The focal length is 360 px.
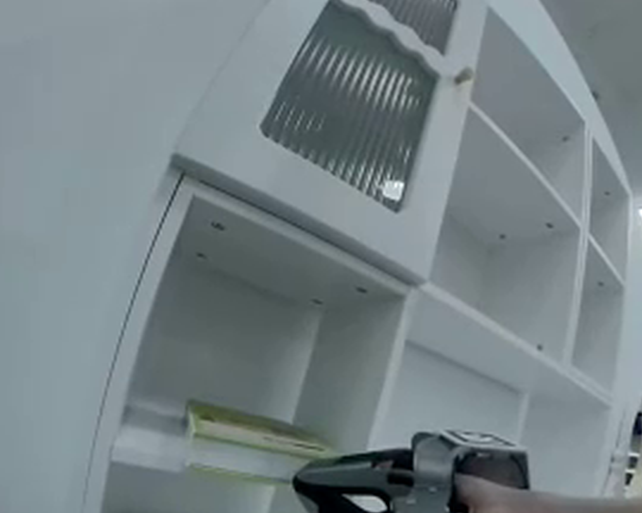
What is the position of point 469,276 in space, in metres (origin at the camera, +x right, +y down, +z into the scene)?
(0.355, 0.036, 0.831)

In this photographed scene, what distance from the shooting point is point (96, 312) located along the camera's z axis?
0.282m

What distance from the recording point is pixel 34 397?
0.243 metres

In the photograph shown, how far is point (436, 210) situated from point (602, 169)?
770mm

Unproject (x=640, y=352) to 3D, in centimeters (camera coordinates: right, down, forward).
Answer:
(163.0, 37.7, 138.4)

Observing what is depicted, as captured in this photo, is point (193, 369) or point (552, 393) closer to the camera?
point (193, 369)

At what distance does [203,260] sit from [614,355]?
953mm

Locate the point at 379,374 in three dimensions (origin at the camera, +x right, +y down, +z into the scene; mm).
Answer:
(68, 136, 400)

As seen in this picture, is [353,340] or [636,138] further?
[636,138]

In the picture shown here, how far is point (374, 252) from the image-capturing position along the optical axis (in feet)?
1.308

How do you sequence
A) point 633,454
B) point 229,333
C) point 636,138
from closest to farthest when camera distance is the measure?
point 229,333 < point 633,454 < point 636,138

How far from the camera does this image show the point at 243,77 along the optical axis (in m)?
0.376

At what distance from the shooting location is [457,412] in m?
0.747

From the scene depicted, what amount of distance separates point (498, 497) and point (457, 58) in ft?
1.988

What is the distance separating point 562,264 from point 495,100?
44.8cm

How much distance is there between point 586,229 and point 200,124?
0.768 metres

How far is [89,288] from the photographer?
0.930ft

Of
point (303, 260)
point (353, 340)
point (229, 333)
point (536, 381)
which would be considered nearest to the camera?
point (303, 260)

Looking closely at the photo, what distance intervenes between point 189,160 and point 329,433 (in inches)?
14.26

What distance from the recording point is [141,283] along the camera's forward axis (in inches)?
11.99

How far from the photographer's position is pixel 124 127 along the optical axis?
0.322m

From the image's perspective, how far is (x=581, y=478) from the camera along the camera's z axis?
2.075ft

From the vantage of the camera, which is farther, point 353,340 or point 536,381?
point 536,381
